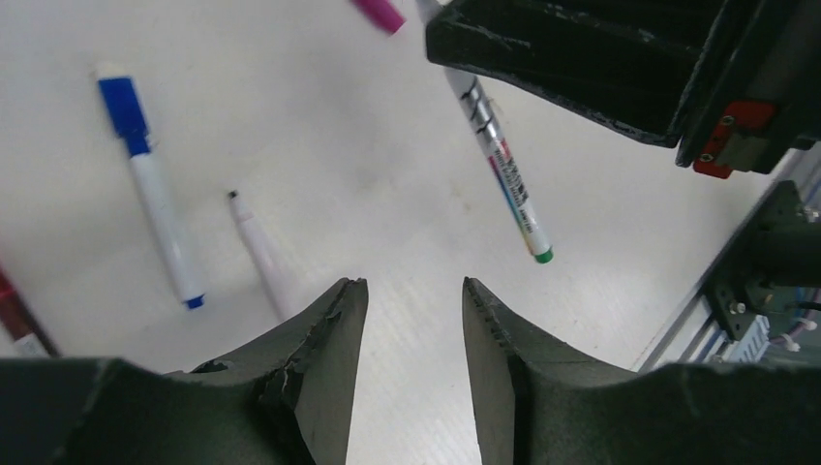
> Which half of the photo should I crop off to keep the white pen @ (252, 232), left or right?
Right.
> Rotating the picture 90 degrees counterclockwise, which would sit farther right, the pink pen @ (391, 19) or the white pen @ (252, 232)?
The white pen.
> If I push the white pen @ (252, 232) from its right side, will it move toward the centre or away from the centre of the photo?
Away from the centre.
